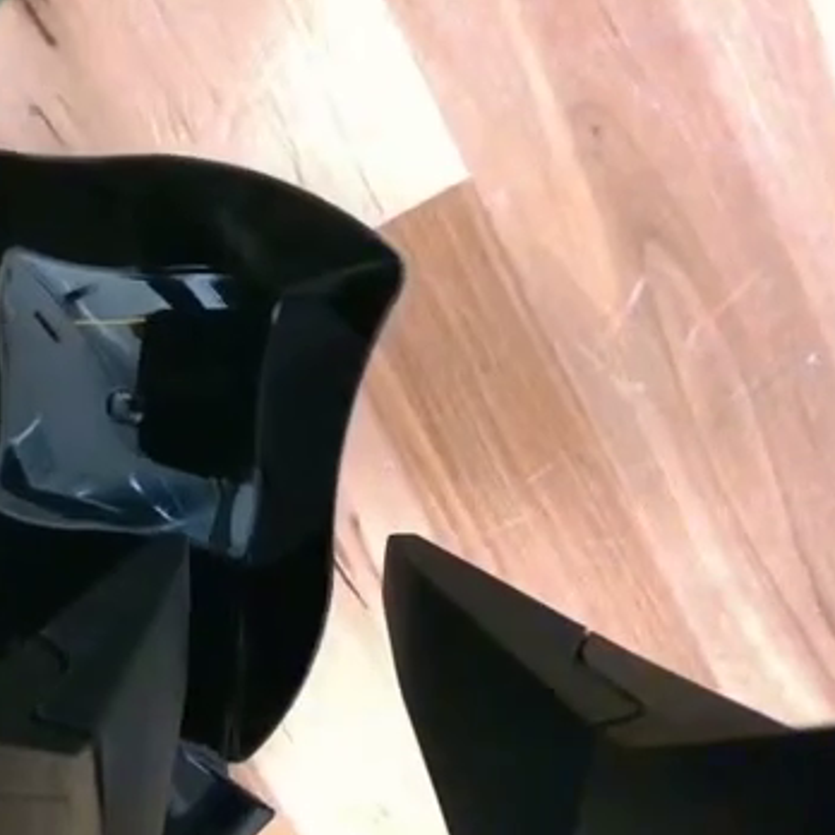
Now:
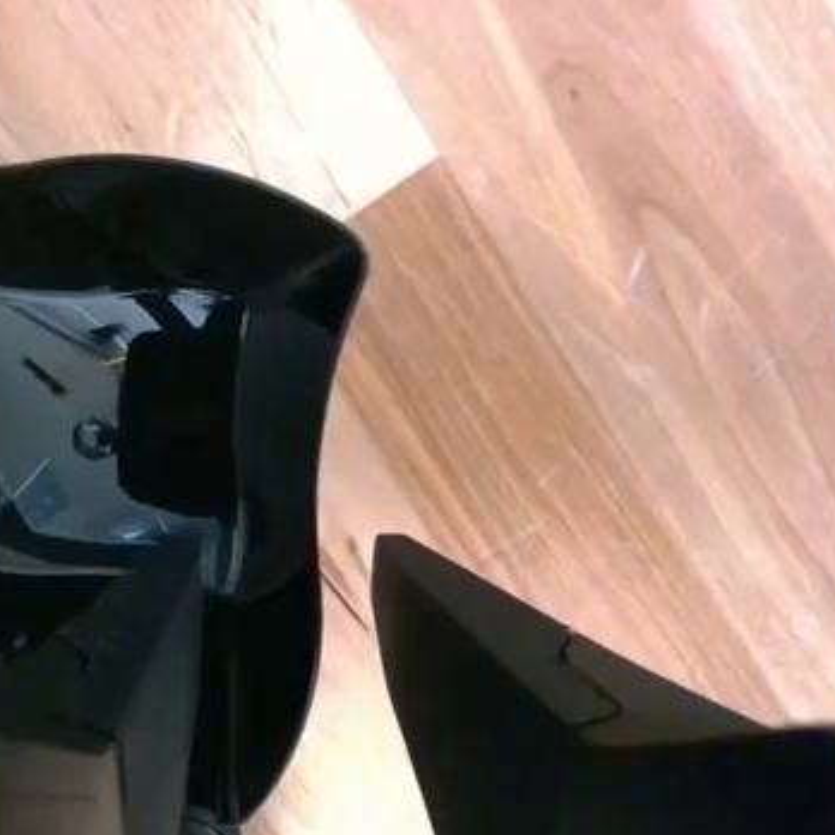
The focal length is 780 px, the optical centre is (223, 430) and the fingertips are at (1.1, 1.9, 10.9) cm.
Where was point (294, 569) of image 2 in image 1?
[304, 537]
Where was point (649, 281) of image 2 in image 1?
[645, 308]
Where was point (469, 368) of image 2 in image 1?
[476, 371]
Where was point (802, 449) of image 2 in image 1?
[764, 469]
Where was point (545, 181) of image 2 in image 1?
[562, 208]
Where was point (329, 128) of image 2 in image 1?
[371, 140]
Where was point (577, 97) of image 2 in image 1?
[598, 134]
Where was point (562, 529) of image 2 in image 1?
[546, 522]
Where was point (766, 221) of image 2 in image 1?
[753, 263]
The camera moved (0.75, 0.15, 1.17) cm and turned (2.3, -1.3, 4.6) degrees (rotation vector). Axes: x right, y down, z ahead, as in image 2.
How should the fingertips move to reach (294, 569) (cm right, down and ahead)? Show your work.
Match in image 1: (304, 537)
Lens distortion: small
Corrected for the turn = (304, 537) rotated by (-2.3, 1.3, -4.6) degrees = (332, 562)
Disparity in x = 332 - 294 = 38 px
Pixels from centre = 332 - 223 = 109 px
Depth = (focal length * move right - pixels from centre * move ahead) / disparity = (780 * 0.75 - 109 * 1.17) / 38 = (585 - 127.53) / 38 = 457.47 / 38 = 12.0 cm
Right of the camera = (x - centre x) * depth / focal length = (294 - 223) * 12.0 / 780 = 1.1 cm
Down from the camera = (y - centre y) * depth / focal length = (569 - 430) * 12.0 / 780 = 2.1 cm
From the fingertips = (right, down, depth) - fingertips = (1.1, 2.1, 12.0) - (1.1, 1.9, 10.9) = (0.0, 0.2, 1.1) cm
If I closed now, would that point be between the fingertips? maybe
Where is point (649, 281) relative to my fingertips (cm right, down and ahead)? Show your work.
Match in image 1: (645, 308)
Lens distortion: small
Corrected for the turn = (645, 308) rotated by (-2.3, 1.3, -4.6) degrees = (655, 304)
Disparity in y = 304 - 281 = 23 px
Pixels from centre = 304 - 430 = -126 px
Depth = (focal length * move down - pixels from centre * move ahead) / disparity = (780 * 0.15 - (-126) * 1.17) / 23 = (117 - (-147.42)) / 23 = 264.42 / 23 = 11.5 cm
Right of the camera = (x - centre x) * depth / focal length = (649 - 223) * 11.5 / 780 = 6.3 cm
Down from the camera = (y - centre y) * depth / focal length = (281 - 430) * 11.5 / 780 = -2.2 cm
From the fingertips = (right, down, depth) - fingertips = (6.3, -2.2, 11.5) - (1.1, 1.9, 10.9) = (5.2, -4.1, 0.6) cm
If I closed now, would that point be between the fingertips? no
